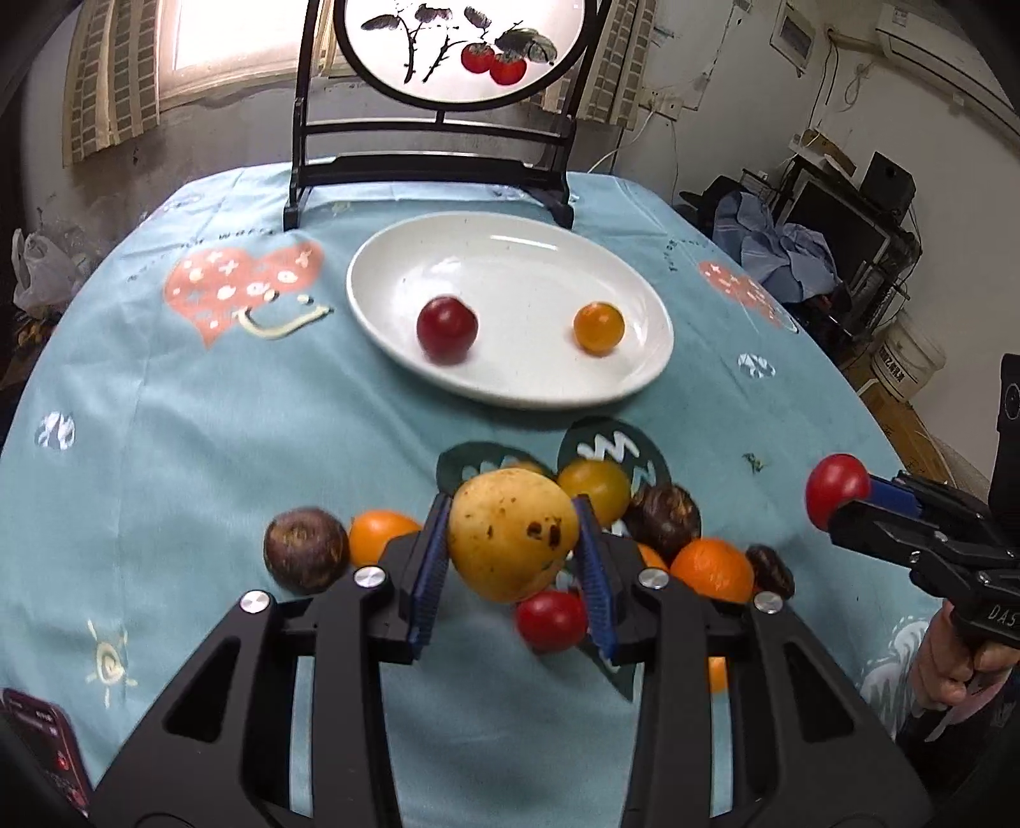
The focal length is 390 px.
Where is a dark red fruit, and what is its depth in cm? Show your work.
Pixel: (447, 328)
Edges: (418, 315), (472, 344)
Apparent size = √((472 - 418)² + (344 - 315)²) = 61 px
Real size ≈ 3.7 cm
Distance = focal length · real size / apparent size = 390 · 3.7 / 61 = 23.7 cm
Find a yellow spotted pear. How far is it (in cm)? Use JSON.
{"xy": [514, 534], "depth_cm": 9.6}
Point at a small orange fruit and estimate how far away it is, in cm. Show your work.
Pixel: (598, 327)
Edges: (580, 350), (614, 306)
Apparent size = √((614 - 580)² + (350 - 306)²) = 56 px
Real size ≈ 4.2 cm
Distance = focal length · real size / apparent size = 390 · 4.2 / 56 = 29.2 cm
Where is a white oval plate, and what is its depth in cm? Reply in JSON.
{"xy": [510, 255], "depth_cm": 37.0}
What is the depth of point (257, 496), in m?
0.17
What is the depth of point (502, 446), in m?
0.23
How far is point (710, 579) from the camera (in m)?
0.15
